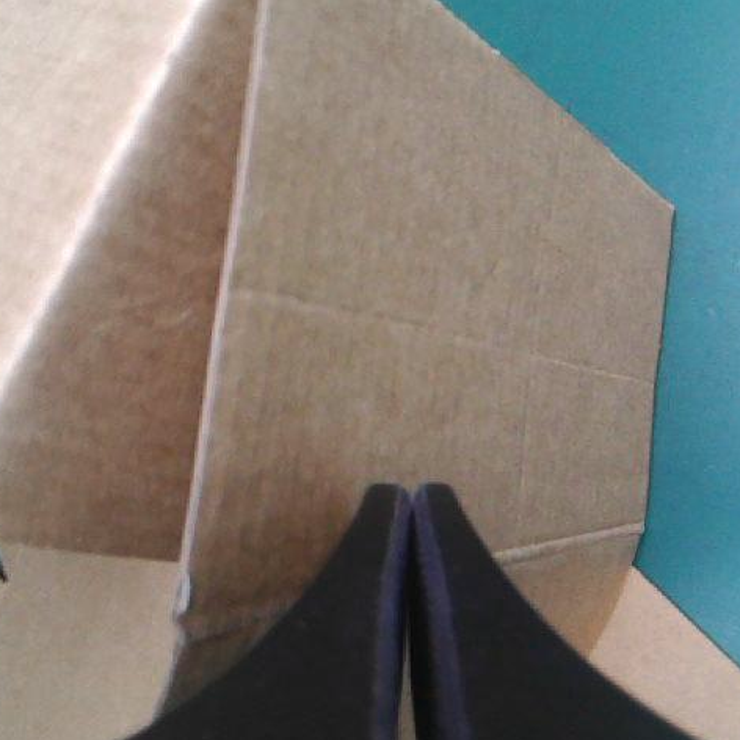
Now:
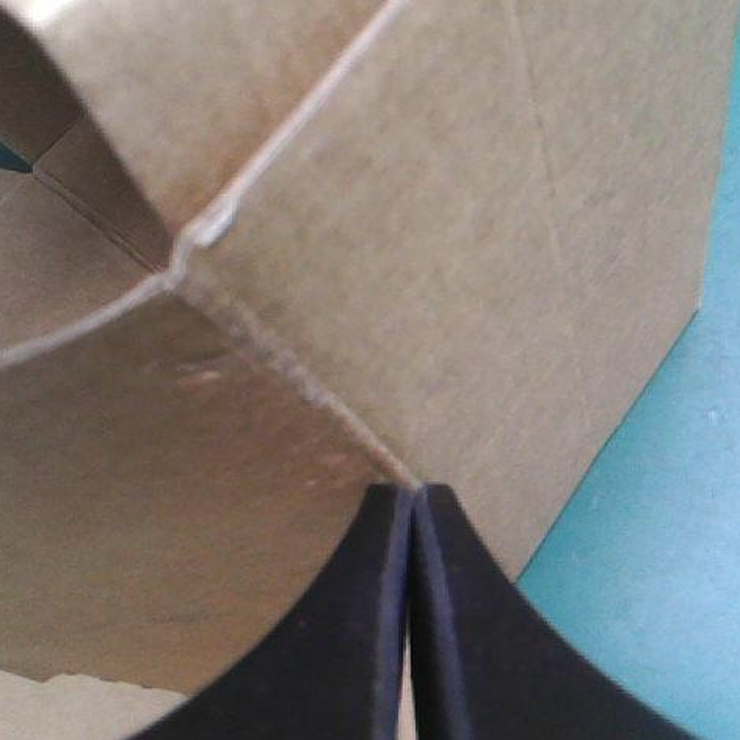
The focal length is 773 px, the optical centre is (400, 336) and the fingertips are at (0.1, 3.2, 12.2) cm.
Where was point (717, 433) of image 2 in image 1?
[719, 326]
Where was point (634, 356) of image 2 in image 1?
[628, 303]
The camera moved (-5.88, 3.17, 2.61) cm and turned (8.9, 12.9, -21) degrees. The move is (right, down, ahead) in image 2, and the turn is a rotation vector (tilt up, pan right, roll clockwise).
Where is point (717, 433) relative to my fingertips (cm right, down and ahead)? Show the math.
Match in image 1: (719, 326)
Lens distortion: small
Without the rotation = (719, 326) rotated by (-8.9, -12.9, 21) degrees = (499, 522)
Parallax in x = 499 - 717 = -218 px
Pixels from centre = 499 - 400 = 99 px
Depth = (focal length * move right - pixels from centre * move ahead) / parallax = (773 * (-5.88) - 99 * 2.61) / (-218) = (-4545.24 - 258.39) / (-218) = -4803.63 / (-218) = 22.0 cm
Right of the camera = (x - centre x) * depth / focal length = (717 - 400) * 22.0 / 773 = 9.0 cm
Down from the camera = (y - centre y) * depth / focal length = (433 - 336) * 22.0 / 773 = 2.8 cm
From the fingertips = (right, down, depth) - fingertips = (9.0, 2.8, 22.0) - (0.1, 3.2, 12.2) = (8.9, -0.4, 9.8) cm
Between the fingers? no
